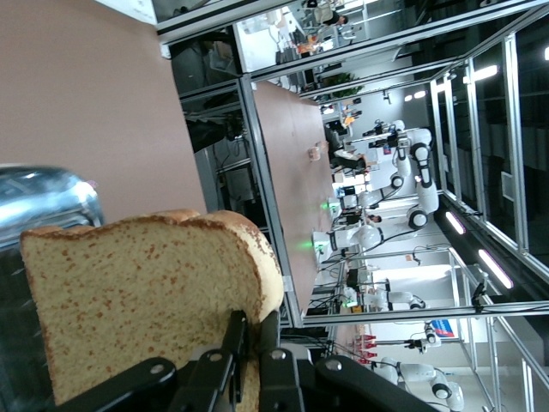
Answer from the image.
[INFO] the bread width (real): 7cm
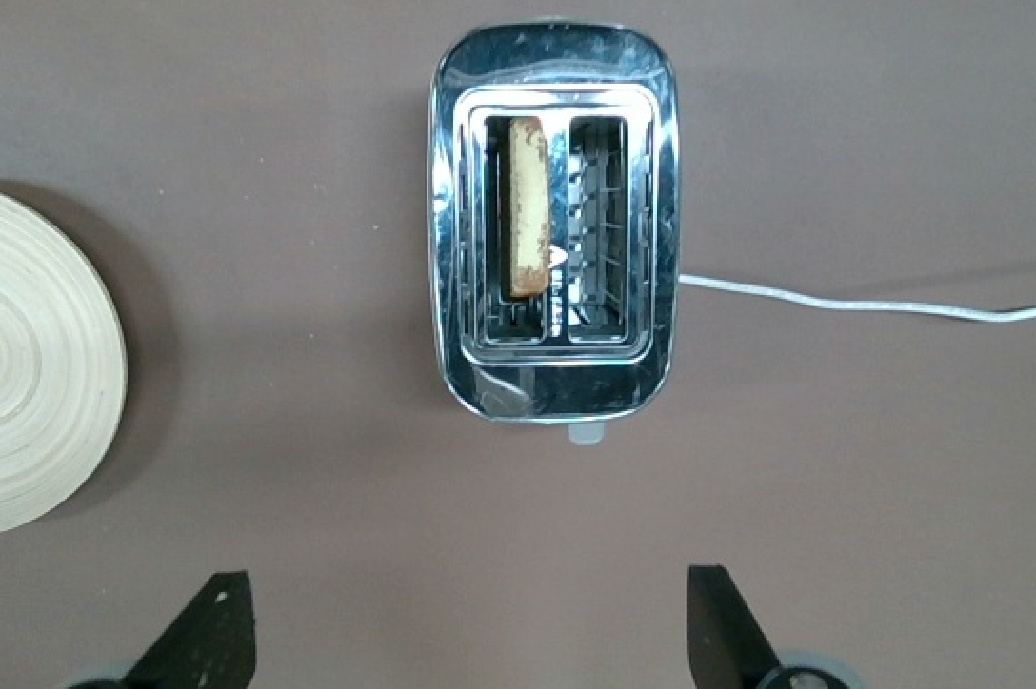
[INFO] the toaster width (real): 16cm
